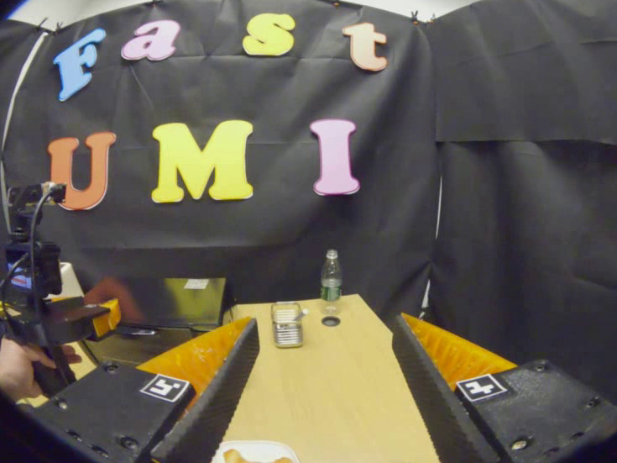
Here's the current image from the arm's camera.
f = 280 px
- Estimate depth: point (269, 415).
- I'd say 38.7cm.
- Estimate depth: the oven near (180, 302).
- I'd say 49.4cm.
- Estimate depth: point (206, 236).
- I'd say 85.7cm.
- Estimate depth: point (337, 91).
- I'd say 89.9cm.
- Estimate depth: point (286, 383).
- I'd say 48.0cm.
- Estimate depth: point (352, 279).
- I'd say 102.3cm.
